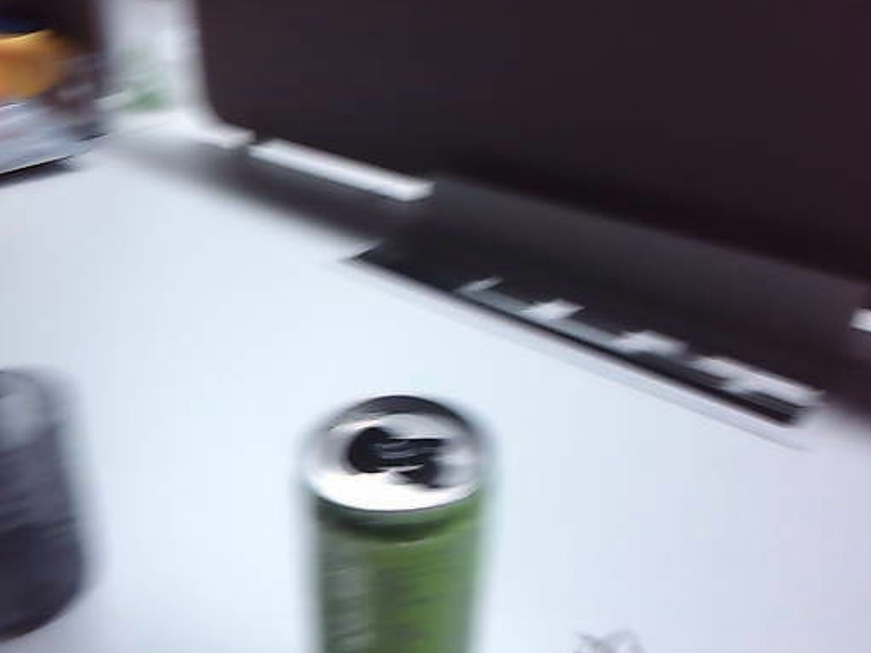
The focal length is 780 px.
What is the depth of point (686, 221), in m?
0.560
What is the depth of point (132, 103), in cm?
114.0
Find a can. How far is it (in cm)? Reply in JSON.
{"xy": [393, 467], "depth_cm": 22.1}
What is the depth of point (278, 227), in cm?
74.9
